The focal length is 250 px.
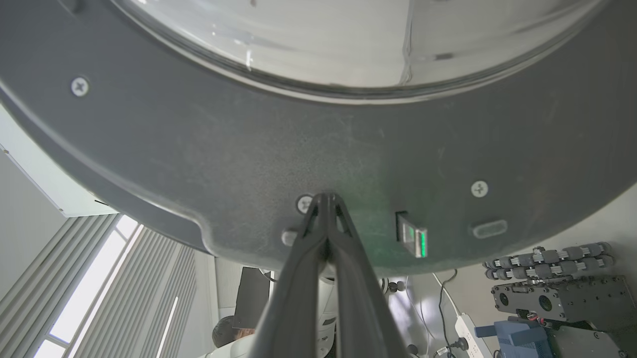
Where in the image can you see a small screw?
(304, 204)

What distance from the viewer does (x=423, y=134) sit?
11.7 centimetres
